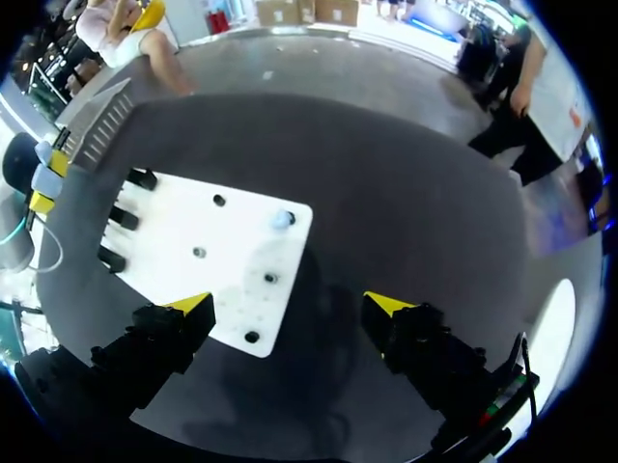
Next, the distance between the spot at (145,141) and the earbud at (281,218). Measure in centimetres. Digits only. 31.1
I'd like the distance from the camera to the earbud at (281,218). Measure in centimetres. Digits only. 17.5
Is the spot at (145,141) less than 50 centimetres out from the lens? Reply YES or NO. YES
